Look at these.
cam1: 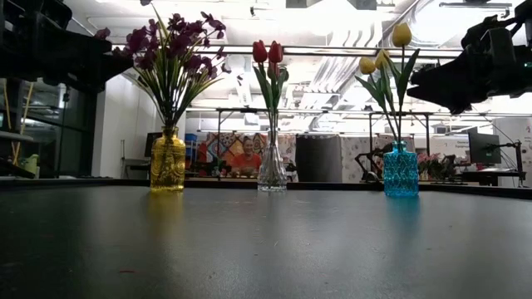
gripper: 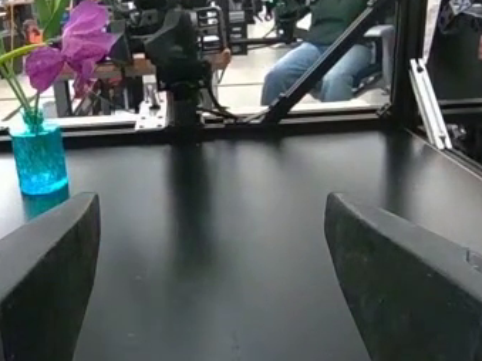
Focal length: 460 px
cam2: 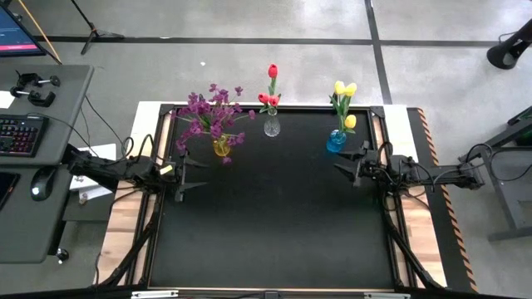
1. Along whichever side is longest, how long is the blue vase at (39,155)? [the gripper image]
Approximately 11.4 cm
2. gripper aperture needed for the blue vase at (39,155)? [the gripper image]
Approximately 6.2 cm
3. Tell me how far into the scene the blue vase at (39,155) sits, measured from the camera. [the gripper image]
Approximately 58.6 cm
